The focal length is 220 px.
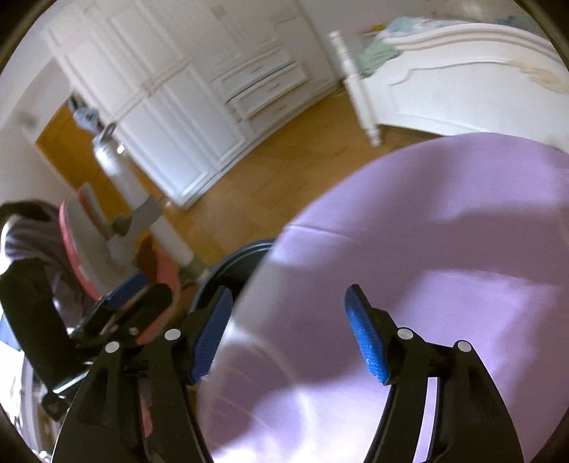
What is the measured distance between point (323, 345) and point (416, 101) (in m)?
1.09

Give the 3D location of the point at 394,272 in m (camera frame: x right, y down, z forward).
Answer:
(0.089, 0.029, 0.163)

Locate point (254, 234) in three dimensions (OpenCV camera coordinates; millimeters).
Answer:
(-165, -18, 1186)

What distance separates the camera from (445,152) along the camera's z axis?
0.649 feet

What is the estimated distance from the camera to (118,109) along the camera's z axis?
1120 mm

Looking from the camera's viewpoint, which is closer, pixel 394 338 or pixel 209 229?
pixel 394 338

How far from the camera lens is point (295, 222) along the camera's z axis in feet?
0.80

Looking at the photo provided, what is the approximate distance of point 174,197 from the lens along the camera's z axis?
5.752 feet

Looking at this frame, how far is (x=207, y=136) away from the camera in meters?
1.67

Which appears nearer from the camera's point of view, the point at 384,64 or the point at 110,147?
the point at 110,147

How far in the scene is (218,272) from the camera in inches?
16.96

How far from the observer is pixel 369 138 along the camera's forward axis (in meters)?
1.24

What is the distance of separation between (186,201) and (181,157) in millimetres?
408

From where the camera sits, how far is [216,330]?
90 mm

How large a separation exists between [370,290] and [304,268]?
6.4 centimetres

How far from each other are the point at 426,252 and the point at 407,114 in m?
1.04

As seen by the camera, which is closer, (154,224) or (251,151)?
(154,224)

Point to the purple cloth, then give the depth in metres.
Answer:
(444, 232), 0.159 metres
